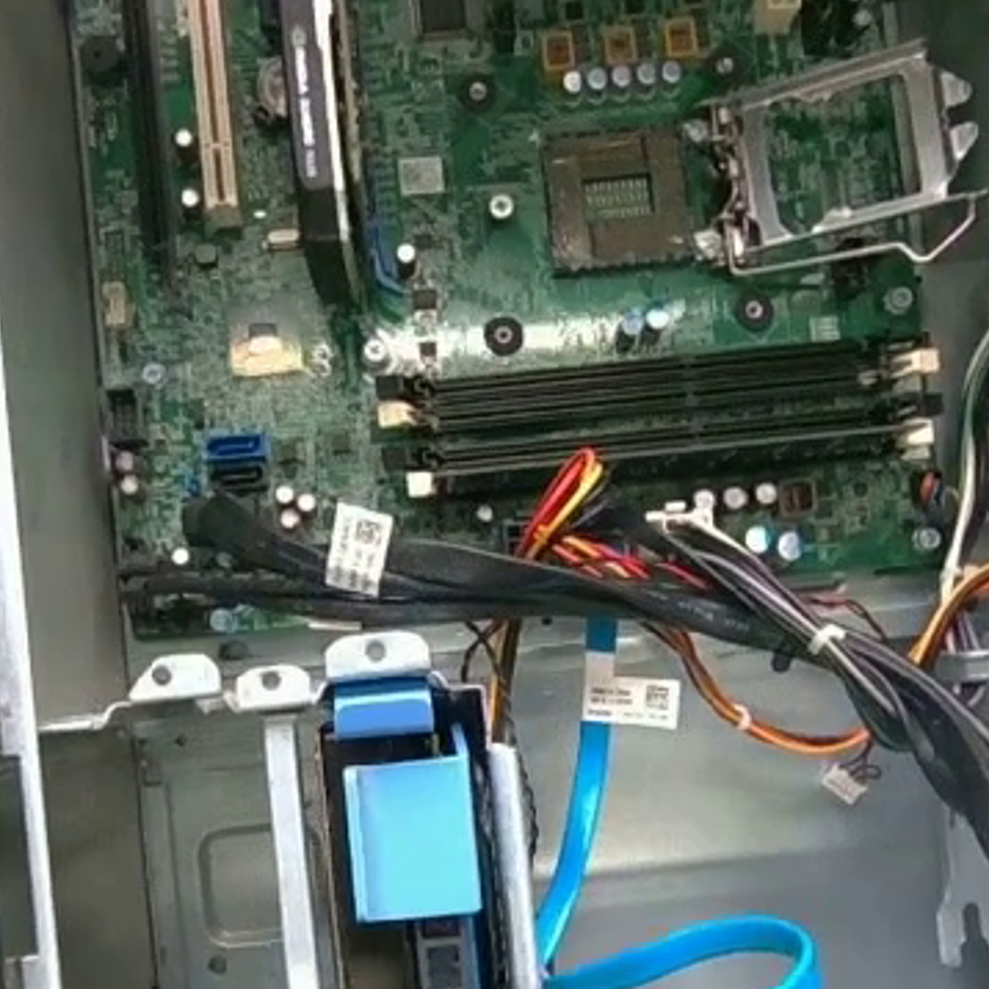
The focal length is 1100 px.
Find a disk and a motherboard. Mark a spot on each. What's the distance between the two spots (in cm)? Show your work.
Disk: at (413, 832), depth ≈ 18.4 cm
Motherboard: at (570, 219), depth ≈ 32.6 cm
Gap across the image ≈ 16.6 cm
Depth gap = 32.6 − 18.4 = 14.2 cm
Total distance = √(gap across the image² + depth gap²) = √(16.6² + 14.2²) = 21.8 cm
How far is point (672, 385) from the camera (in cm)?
31.8
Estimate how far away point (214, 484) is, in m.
0.322
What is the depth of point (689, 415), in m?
0.321
